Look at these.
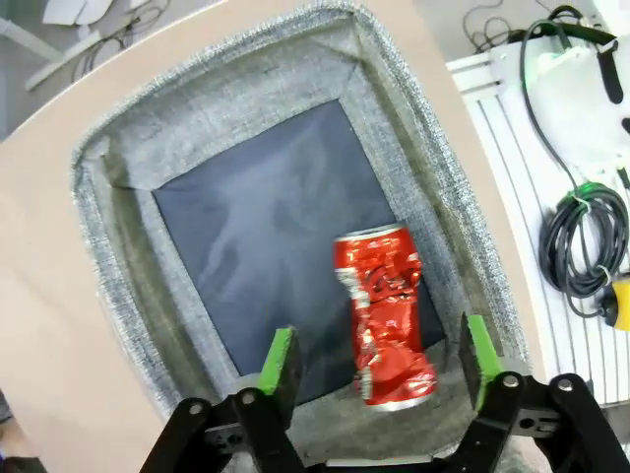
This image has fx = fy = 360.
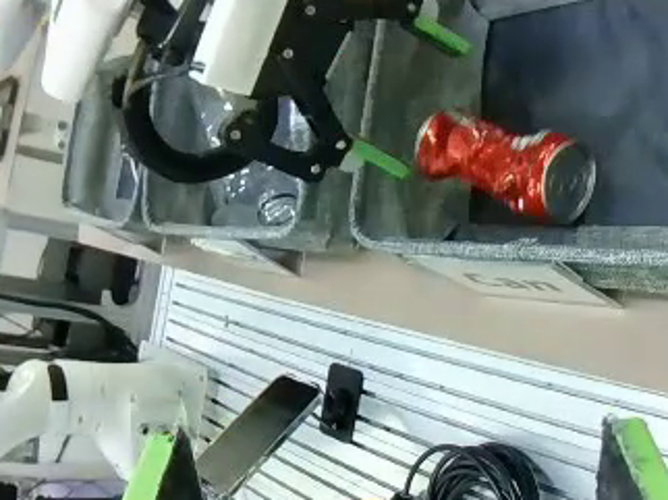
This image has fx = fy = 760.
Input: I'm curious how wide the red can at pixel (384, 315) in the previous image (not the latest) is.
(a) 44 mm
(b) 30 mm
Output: a
